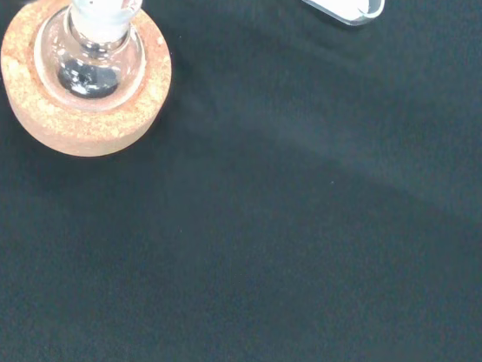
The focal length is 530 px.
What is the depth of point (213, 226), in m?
0.28
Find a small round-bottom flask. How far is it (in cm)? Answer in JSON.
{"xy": [89, 50], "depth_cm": 22.3}
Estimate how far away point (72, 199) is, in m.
0.26
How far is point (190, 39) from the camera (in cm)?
30.0
